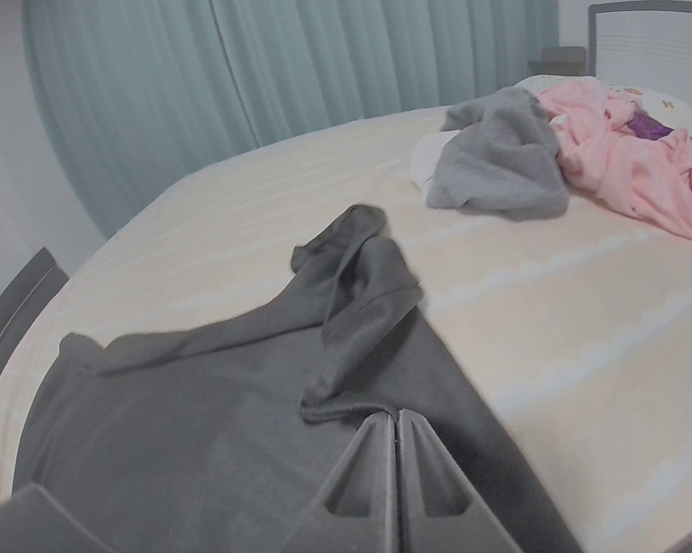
1. Taking depth into account, what's the distance between the spot at pixel (x=260, y=111) and the spot at pixel (x=536, y=314)? (Unit: cm)
151.9 cm
2. Find the real distance, not the image one, between the spot at pixel (x=586, y=355) and the spot at pixel (x=283, y=197). (Unit: cm)
41.9 cm
3. Which sits further from the lens, the spot at pixel (x=204, y=320) or the spot at pixel (x=536, y=314)?
the spot at pixel (x=204, y=320)
4. Estimate the camera's range to the spot at pixel (x=472, y=242). (Unit: cm)
19.8 cm
5. Assess if the spot at pixel (x=283, y=197) is at a larger distance from the camera than the spot at pixel (x=260, y=111).
no
6. Need depth of the spot at pixel (x=621, y=361) from the camera. (Unit: cm)
8.9 cm
7. What depth does the camera see the spot at pixel (x=586, y=355) at? (Unit: cm)
10.1 cm
